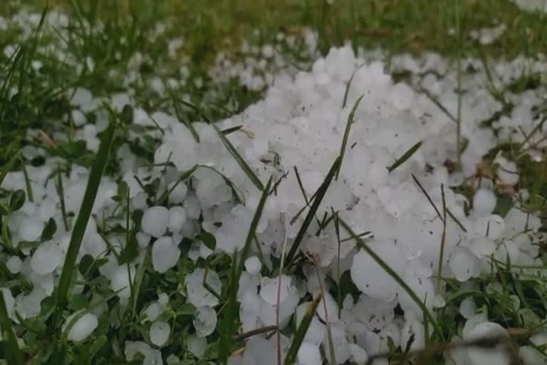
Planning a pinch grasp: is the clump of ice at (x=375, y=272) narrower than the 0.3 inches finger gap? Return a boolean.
False
